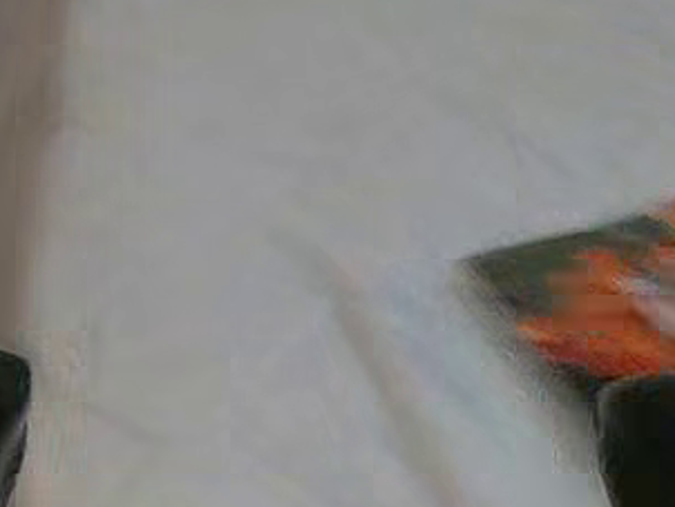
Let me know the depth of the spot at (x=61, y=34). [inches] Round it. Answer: approx. 28 in
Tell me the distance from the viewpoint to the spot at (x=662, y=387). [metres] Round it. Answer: approx. 0.10 m
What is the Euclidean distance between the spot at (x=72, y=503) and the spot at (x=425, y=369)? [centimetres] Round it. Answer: approx. 15 cm
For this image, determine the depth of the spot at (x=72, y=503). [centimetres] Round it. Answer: approx. 34 cm
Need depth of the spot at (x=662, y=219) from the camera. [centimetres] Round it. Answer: approx. 43 cm
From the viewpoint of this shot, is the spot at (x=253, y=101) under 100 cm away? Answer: yes
